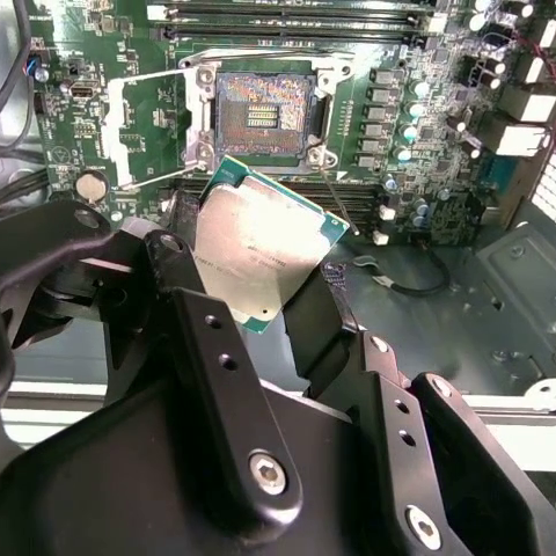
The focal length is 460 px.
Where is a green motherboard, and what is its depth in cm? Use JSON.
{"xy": [377, 107], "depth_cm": 27.7}
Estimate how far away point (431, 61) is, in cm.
26.6
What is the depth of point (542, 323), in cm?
22.8
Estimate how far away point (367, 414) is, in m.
0.092
